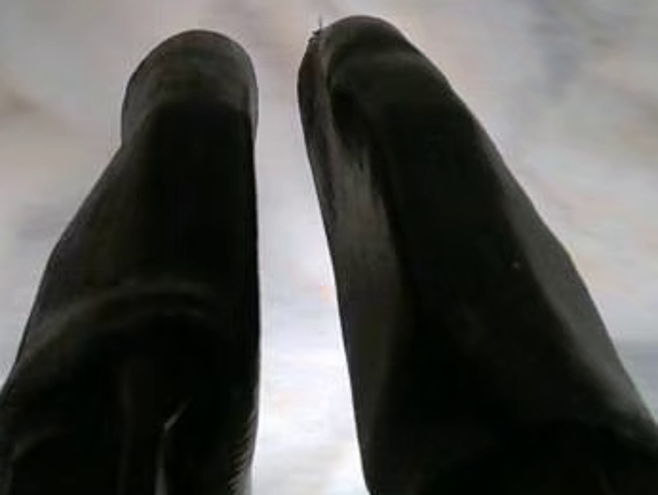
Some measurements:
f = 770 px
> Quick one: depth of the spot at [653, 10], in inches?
It's about 30in away.
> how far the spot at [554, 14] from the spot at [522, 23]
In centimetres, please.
Just about 4cm.
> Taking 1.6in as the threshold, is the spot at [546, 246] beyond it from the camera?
yes
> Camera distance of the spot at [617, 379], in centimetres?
Depth: 9cm.
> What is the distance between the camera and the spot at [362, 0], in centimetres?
62cm or so.
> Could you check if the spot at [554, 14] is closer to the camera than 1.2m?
yes
